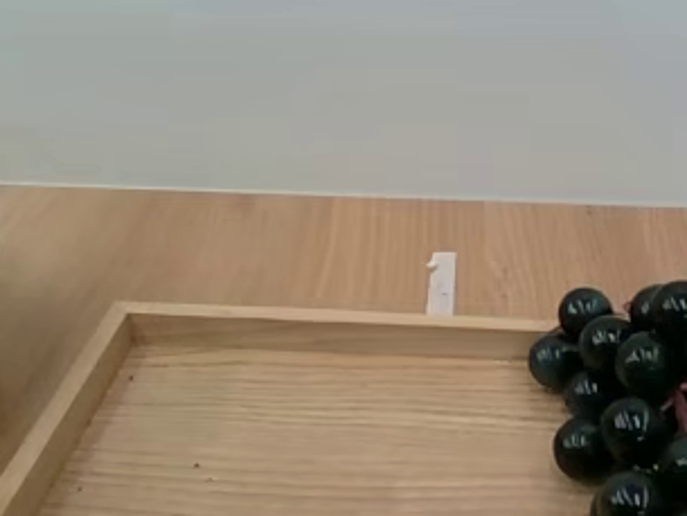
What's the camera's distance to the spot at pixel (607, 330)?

29.1 cm

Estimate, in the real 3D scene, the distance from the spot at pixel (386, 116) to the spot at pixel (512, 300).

13.0 cm

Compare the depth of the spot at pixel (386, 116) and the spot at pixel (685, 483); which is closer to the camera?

the spot at pixel (685, 483)

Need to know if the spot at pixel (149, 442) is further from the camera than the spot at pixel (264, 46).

no

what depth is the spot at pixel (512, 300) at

39.4 cm

